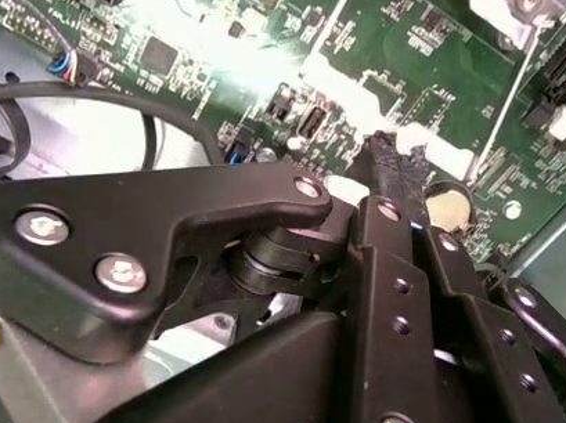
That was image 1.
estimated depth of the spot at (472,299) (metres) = 0.098
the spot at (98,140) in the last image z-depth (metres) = 0.238
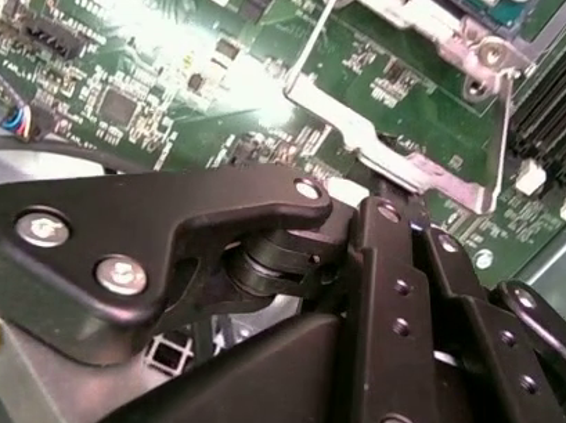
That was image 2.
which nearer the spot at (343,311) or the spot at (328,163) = spot at (343,311)
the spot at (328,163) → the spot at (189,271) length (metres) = 0.111
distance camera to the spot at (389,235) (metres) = 0.113
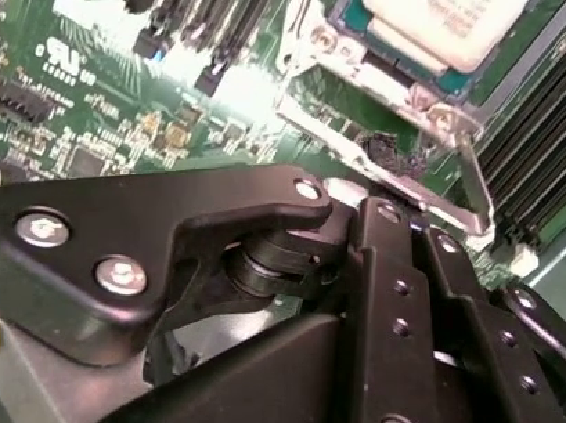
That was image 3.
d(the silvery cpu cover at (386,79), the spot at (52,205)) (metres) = 0.123
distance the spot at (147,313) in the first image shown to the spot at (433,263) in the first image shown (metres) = 0.066
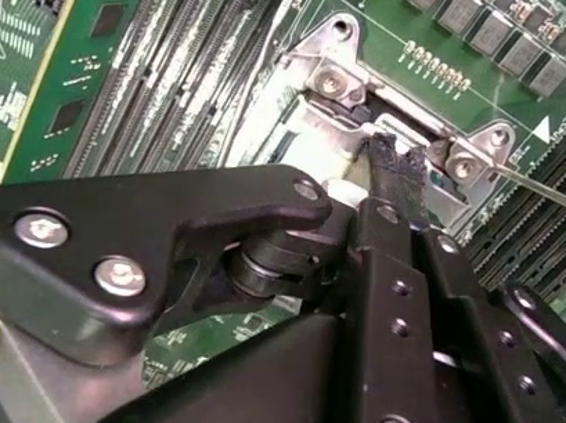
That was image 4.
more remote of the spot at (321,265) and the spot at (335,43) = spot at (335,43)
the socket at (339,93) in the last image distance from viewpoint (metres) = 0.151
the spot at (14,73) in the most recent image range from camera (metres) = 0.167
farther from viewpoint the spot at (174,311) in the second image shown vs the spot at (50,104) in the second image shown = spot at (50,104) in the second image shown
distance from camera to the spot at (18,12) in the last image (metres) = 0.158
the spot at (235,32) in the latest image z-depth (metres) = 0.151
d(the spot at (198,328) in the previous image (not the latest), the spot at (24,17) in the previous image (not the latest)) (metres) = 0.146
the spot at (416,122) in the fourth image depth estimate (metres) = 0.154
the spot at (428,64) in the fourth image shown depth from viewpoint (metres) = 0.150
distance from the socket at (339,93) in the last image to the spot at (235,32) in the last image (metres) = 0.032
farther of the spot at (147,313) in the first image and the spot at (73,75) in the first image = spot at (73,75) in the first image
